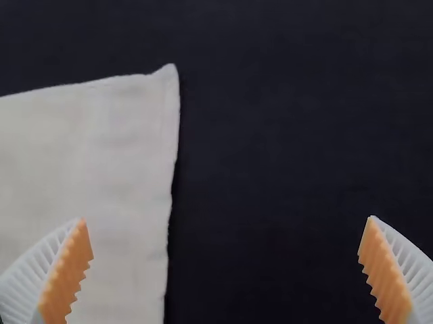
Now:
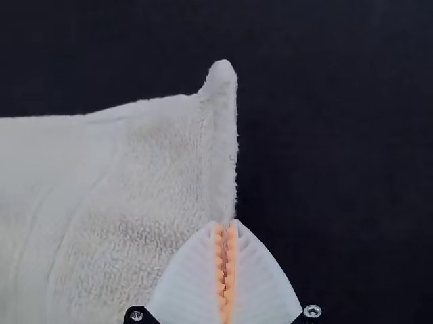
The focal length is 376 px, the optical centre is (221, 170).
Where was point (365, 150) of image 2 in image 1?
[250, 68]
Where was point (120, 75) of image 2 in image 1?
[97, 57]
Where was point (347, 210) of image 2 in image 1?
[240, 100]
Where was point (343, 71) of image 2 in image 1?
[235, 30]
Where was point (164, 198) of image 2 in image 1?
[133, 112]
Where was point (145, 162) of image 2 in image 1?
[120, 97]
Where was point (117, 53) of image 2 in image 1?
[93, 45]
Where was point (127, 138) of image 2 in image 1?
[107, 88]
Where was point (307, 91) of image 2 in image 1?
[212, 45]
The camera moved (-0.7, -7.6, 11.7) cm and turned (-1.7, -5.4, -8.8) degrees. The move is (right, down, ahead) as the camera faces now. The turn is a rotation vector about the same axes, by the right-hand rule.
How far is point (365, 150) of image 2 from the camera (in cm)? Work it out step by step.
Same point in image 1: (250, 68)
Lens distortion: too large to triangulate
Depth by eye ≈ 17.3 cm
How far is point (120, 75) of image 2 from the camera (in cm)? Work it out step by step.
Same point in image 1: (97, 57)
Lens distortion: too large to triangulate
Depth by eye ≈ 21.6 cm
